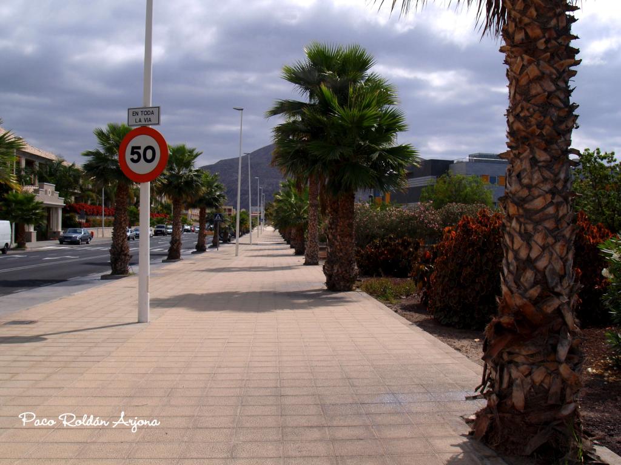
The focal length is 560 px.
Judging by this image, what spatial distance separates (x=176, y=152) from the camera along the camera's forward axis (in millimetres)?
31375

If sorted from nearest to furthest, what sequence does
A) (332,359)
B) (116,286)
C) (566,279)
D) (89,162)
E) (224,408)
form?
(566,279) < (224,408) < (332,359) < (116,286) < (89,162)

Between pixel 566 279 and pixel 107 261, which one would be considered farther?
pixel 107 261

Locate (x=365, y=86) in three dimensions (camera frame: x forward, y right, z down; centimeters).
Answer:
(1532, 149, -396)

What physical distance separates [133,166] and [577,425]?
7.16 meters

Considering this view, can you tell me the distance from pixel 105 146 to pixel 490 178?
54.7 metres

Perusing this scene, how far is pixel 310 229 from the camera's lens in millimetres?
26562

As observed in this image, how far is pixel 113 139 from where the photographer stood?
65.0 feet

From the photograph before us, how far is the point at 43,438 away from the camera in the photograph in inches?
166

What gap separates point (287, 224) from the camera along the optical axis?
42688 millimetres

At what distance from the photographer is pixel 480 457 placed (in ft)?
13.0

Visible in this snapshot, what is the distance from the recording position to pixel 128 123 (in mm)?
9133

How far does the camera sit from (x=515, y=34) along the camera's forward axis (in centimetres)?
426

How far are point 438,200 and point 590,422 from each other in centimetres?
4363

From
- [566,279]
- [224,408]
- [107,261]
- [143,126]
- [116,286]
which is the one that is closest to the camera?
[566,279]

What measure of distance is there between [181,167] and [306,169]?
18.2 m

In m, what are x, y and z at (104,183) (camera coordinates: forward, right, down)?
(19.72, -7.20, -1.71)

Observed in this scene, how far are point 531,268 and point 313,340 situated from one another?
4.59m

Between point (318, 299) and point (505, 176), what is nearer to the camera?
point (505, 176)

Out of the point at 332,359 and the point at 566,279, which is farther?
the point at 332,359

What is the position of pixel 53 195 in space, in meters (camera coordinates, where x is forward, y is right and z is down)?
(58.06, -26.52, -3.84)

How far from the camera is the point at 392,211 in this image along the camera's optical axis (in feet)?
73.6

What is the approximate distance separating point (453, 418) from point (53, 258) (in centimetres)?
3068
